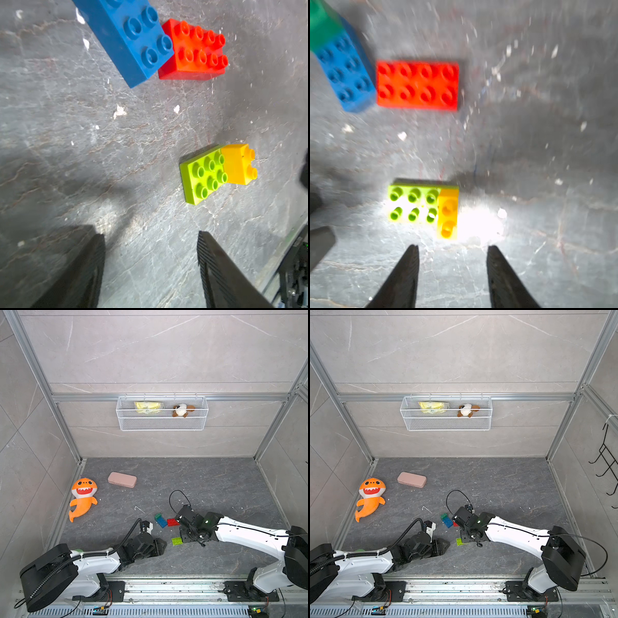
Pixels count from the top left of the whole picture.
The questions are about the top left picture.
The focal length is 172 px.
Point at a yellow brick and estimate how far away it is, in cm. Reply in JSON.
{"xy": [236, 164], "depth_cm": 15.1}
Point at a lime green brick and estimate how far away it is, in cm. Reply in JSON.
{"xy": [200, 176], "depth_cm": 13.3}
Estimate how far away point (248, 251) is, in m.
0.208
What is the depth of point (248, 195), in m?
0.213
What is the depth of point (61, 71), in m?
0.088
